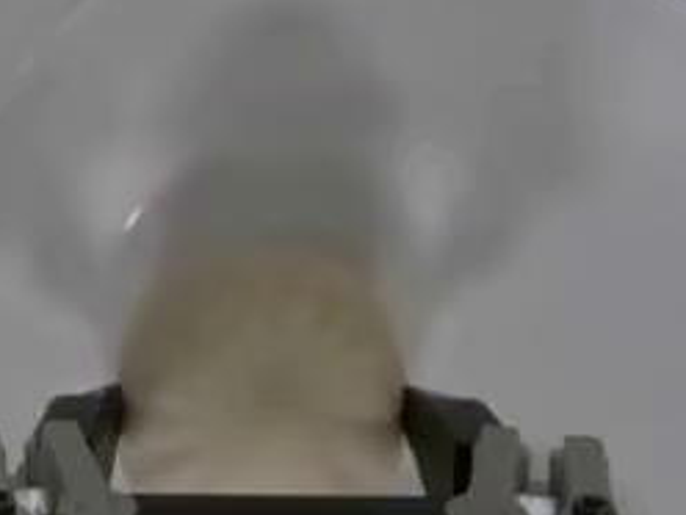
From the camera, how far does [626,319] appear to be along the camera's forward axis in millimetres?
282

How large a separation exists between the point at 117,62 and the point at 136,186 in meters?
0.035

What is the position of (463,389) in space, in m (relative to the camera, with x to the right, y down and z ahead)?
(0.033, 0.037, 0.273)

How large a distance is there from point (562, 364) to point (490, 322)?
0.025 meters

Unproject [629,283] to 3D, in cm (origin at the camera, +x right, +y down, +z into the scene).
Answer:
(8.3, 0.7, 28.1)

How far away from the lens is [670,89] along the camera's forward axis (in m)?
0.272

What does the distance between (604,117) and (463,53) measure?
4.6 centimetres

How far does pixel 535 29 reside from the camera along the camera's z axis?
262 millimetres

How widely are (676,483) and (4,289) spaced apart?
20.4 cm

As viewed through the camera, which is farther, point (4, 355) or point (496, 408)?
point (496, 408)

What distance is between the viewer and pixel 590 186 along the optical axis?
0.275 m

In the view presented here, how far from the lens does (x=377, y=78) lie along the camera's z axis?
0.257 m

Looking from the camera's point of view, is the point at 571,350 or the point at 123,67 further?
the point at 571,350

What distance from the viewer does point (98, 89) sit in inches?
9.24

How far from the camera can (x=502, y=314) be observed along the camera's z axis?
274 millimetres

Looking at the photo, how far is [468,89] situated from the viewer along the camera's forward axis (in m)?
0.263

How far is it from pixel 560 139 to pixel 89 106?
0.135 m

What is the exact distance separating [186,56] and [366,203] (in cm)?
6.6

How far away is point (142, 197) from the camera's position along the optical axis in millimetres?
247

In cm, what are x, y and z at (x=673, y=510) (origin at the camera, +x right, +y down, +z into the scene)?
(9.6, 7.4, 28.9)
